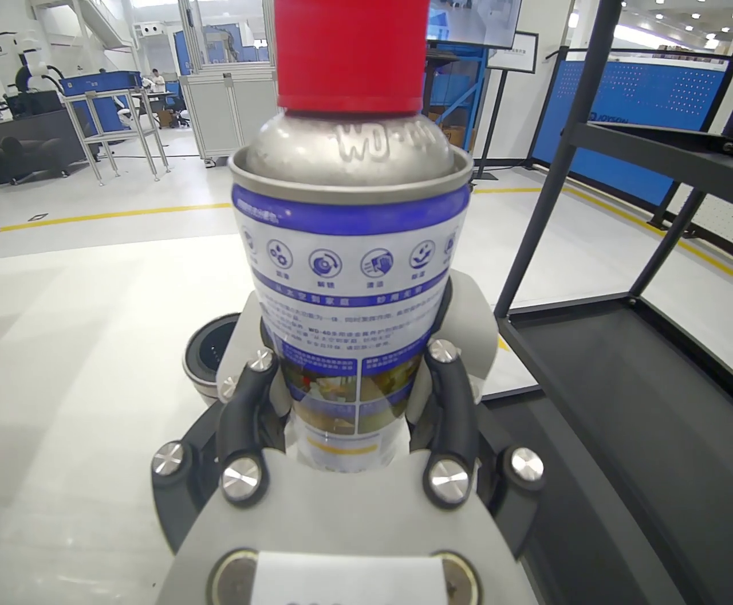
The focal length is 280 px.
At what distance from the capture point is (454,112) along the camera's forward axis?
8.601ft

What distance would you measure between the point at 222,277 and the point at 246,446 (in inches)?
10.57

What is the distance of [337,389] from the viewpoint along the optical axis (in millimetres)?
84

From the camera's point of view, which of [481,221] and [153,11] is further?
[153,11]

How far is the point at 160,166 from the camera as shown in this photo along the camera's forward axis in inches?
115.43

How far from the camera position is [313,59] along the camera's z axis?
0.051 metres

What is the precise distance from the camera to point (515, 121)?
104.43 inches

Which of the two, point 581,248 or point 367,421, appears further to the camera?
point 581,248

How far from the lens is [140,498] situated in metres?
0.143

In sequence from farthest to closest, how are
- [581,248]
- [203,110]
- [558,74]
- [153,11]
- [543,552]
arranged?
[153,11] → [203,110] → [558,74] → [581,248] → [543,552]

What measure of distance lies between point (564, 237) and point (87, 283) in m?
2.101

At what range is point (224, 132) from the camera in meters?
2.818

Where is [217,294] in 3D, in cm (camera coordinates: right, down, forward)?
(-13.8, 0.4, 27.6)

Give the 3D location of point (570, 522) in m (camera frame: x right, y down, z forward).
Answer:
(0.486, 0.518, 0.538)

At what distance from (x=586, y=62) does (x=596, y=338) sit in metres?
0.470

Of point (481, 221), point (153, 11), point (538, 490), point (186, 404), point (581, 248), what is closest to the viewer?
point (538, 490)

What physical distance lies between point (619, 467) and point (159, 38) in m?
5.999

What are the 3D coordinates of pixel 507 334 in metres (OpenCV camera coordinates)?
(0.306, 0.088, 0.527)

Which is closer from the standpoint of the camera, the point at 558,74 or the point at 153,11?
the point at 558,74

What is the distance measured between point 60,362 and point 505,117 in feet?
11.542

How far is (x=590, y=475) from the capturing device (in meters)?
0.605

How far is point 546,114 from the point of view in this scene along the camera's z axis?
8.156ft

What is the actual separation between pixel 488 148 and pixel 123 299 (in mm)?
3458
